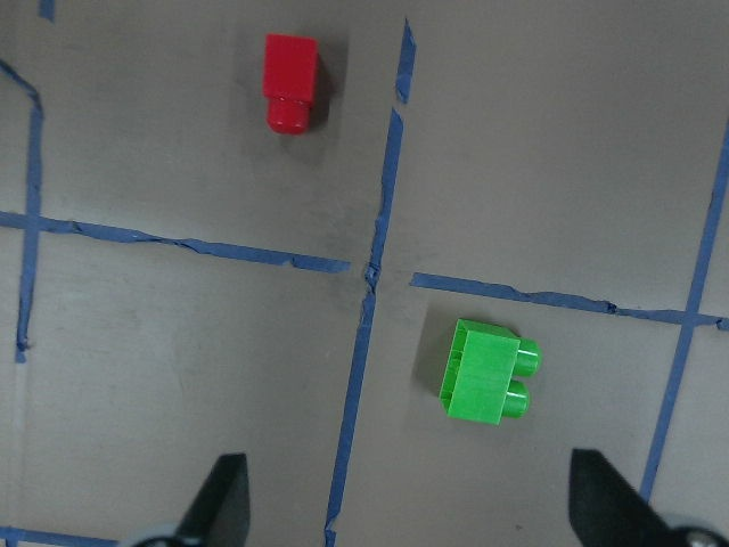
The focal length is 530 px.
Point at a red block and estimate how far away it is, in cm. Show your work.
Pixel: (289, 67)
Endpoints: (285, 132), (292, 37)
Span in the image = √((292 − 285)² + (132 − 37)²) = 95 px
Actual span ≈ 5.7 cm
Distance from the camera = focal length × actual span ÷ span in the image = 530 × 5.7 ÷ 95 = 31.8 cm
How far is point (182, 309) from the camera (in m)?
0.379
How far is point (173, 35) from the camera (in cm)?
34.9
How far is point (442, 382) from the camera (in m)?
0.395
